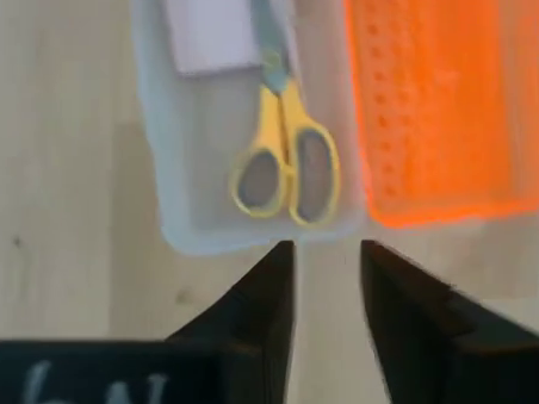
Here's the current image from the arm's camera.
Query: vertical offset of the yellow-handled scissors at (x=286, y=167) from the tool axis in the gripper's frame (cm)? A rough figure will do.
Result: 2 down
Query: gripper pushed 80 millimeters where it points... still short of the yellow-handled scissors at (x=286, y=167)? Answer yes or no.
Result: yes
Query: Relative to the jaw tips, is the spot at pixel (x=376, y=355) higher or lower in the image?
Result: lower
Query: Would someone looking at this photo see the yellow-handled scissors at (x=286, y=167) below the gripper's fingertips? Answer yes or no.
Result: no
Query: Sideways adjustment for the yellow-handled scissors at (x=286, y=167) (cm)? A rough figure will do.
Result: 1 to the left
